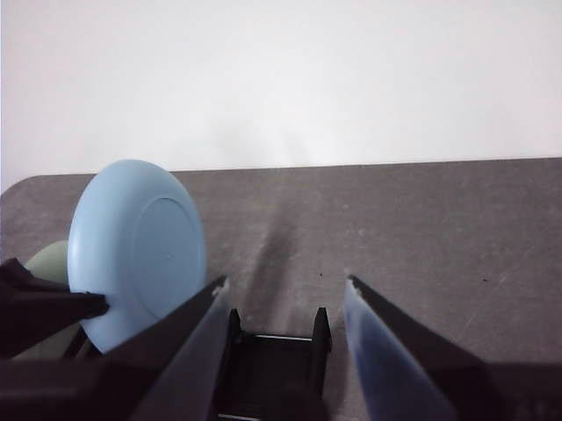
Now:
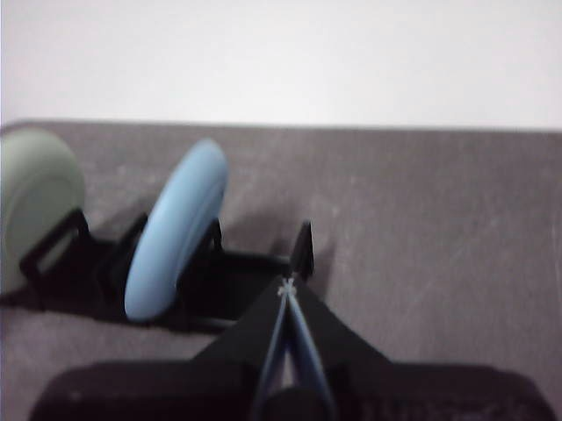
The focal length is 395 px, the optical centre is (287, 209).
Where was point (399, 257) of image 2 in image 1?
hidden
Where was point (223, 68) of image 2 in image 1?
[221, 118]
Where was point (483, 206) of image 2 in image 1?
[492, 259]
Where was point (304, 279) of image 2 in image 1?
[324, 361]
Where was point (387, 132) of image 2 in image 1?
[391, 170]
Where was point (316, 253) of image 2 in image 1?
[333, 325]
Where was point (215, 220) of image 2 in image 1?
[233, 311]
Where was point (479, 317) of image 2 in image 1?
hidden
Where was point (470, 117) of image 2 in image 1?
[472, 149]
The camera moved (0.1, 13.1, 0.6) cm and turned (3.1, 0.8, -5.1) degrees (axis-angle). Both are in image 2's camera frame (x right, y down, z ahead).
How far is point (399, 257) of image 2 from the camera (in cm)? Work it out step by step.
Same point in image 1: hidden, so can't triangulate
Depth ≈ 49.7 cm
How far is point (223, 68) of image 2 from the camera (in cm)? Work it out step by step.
Same point in image 1: (221, 118)
Lens distortion: small
Corrected for the turn = (221, 118) rotated by (-3.1, -0.8, 5.1) degrees = (223, 134)
Shift in y = 134 − 68 = 66 px
Pixels from centre = 134 − 209 = -75 px
Depth = (focal length × move down − pixels from centre × move ahead) / shift = (395 × 13.1 − (-75) × 0.6) / 66 = (5174.5 − (-45)) / 66 = 5219.5 / 66 = 79.1 cm
